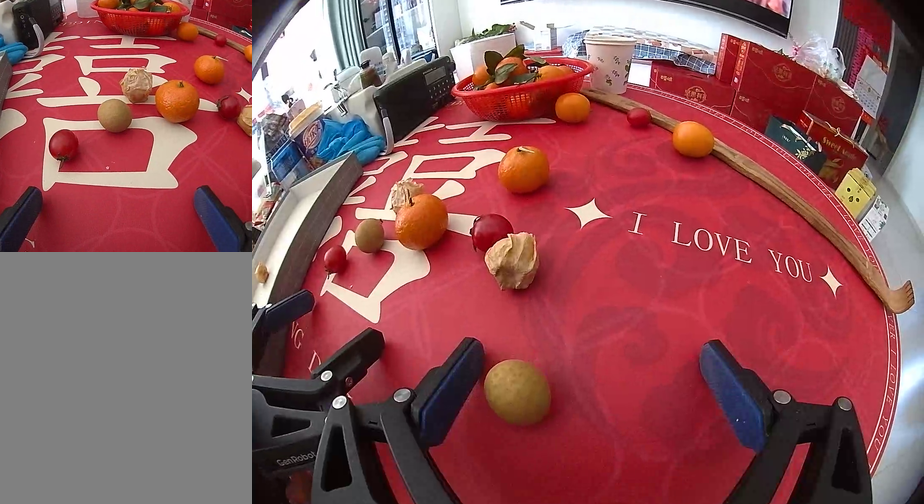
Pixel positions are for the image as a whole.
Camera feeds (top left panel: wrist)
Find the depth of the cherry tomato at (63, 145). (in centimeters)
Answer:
Around 11.7 cm.
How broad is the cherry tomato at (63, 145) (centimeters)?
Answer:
Around 2.1 cm across.
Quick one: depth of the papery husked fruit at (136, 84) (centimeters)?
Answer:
Maybe 14.4 cm.
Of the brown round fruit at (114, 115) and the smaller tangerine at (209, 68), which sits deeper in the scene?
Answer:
The smaller tangerine is the farther one.
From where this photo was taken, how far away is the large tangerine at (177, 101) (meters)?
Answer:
Roughly 0.128 m from the viewpoint.
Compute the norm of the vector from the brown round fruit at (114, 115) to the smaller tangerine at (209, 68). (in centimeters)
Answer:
Around 11.9 cm.
